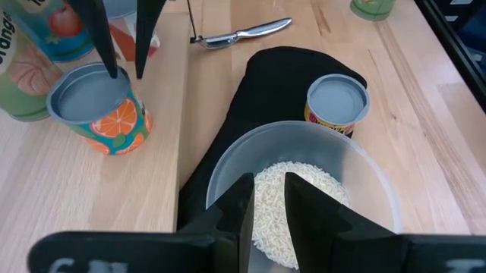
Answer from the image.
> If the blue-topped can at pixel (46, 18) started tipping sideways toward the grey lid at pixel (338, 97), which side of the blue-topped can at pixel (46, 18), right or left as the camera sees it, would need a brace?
right
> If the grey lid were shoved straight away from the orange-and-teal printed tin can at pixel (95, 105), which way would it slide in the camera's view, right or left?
right
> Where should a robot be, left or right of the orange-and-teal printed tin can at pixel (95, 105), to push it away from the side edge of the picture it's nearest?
left
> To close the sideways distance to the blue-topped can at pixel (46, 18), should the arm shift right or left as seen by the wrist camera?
left
